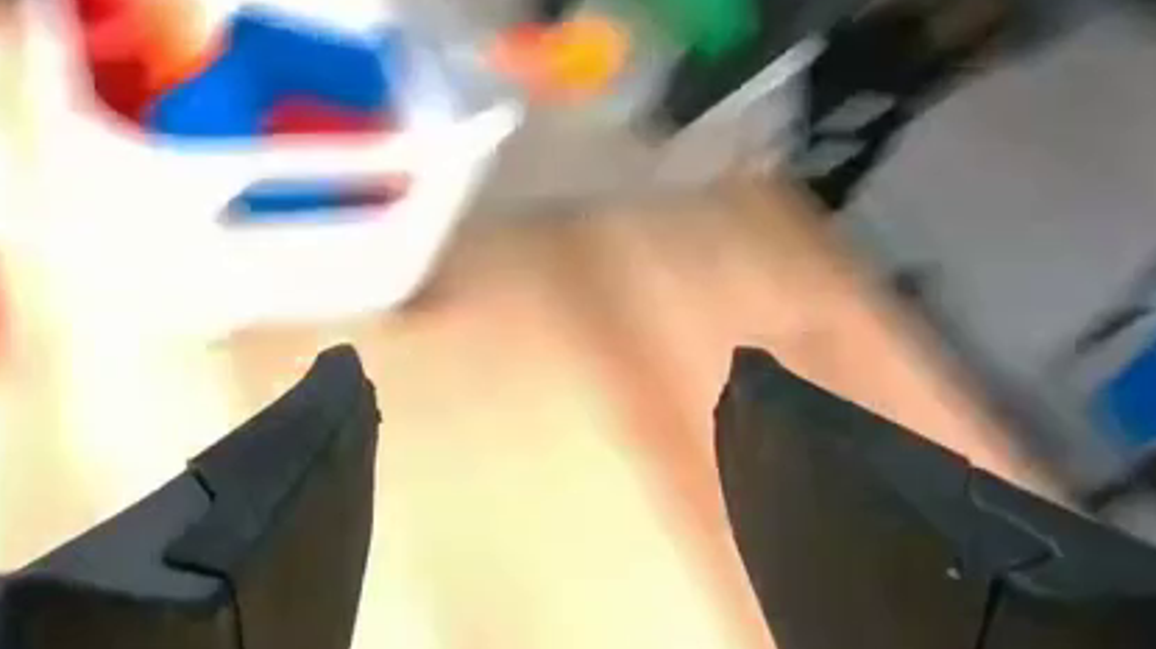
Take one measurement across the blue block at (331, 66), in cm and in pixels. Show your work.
Physical size ≈ 6.1 cm
Edges: (230, 51), (387, 75)
Size in the image = √((387 − 230)² + (75 − 51)²) = 159 px
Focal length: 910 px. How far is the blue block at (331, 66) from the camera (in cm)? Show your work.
Depth = focal length × physical size / size in the image = 910 × 6.1 / 159 = 34.9 cm
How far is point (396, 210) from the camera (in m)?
0.295
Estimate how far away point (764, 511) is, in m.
0.090
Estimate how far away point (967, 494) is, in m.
0.069
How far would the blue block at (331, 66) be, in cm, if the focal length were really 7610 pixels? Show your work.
Depth = focal length × physical size / size in the image = 7610 × 6.1 / 159 = 292.0 cm
